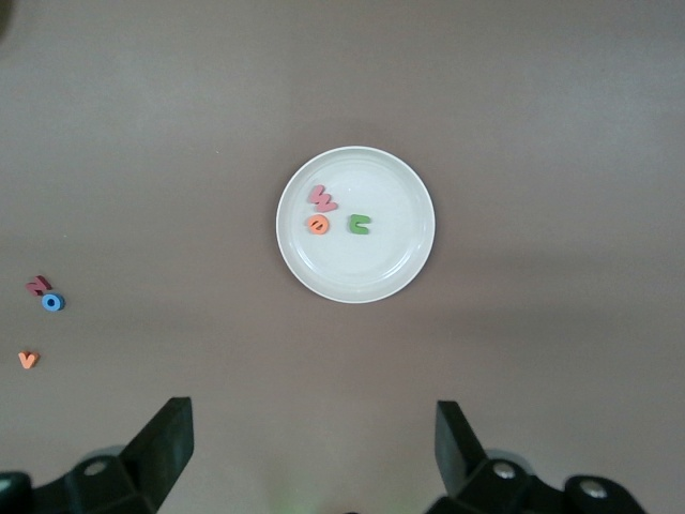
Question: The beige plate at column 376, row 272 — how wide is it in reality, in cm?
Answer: 20.0 cm.

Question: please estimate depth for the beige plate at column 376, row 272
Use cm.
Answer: 55.0 cm.

